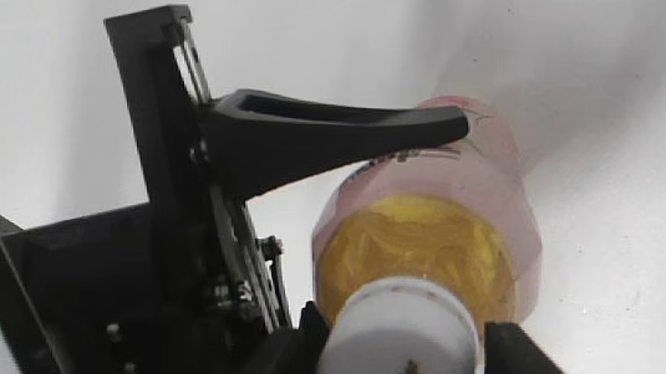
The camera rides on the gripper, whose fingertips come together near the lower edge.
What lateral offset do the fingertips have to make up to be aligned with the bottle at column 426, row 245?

9 millimetres right

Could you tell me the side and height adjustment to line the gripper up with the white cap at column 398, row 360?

1 millimetre right; 7 millimetres up

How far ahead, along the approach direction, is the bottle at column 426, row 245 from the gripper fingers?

Around 39 millimetres

